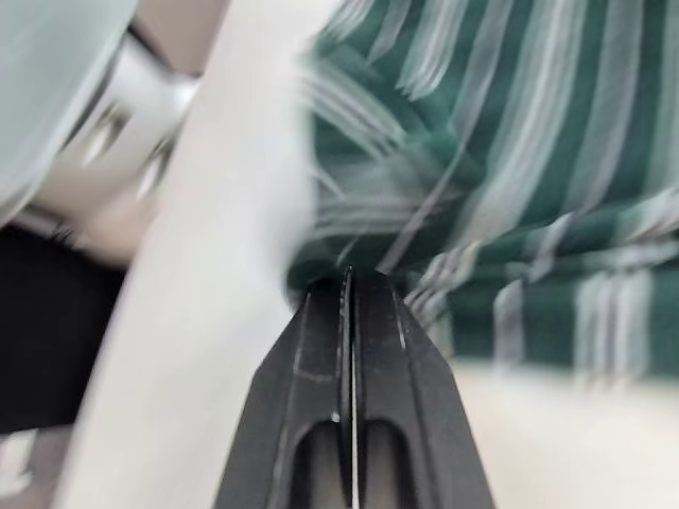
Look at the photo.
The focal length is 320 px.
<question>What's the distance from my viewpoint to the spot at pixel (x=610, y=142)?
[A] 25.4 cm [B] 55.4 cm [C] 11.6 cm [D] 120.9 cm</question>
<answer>[C] 11.6 cm</answer>
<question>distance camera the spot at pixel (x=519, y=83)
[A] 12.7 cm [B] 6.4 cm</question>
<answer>[A] 12.7 cm</answer>
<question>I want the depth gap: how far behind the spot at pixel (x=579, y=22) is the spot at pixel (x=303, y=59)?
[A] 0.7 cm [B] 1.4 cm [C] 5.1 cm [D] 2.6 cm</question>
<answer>[C] 5.1 cm</answer>
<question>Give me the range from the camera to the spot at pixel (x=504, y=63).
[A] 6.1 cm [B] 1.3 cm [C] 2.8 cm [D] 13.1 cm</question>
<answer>[D] 13.1 cm</answer>
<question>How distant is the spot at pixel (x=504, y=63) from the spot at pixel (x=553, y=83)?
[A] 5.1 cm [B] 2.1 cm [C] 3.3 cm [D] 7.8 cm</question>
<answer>[B] 2.1 cm</answer>
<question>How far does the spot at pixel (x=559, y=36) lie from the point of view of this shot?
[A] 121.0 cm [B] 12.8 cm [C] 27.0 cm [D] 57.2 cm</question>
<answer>[B] 12.8 cm</answer>
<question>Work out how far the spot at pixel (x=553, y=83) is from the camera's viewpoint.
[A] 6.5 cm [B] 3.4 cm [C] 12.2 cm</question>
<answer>[C] 12.2 cm</answer>
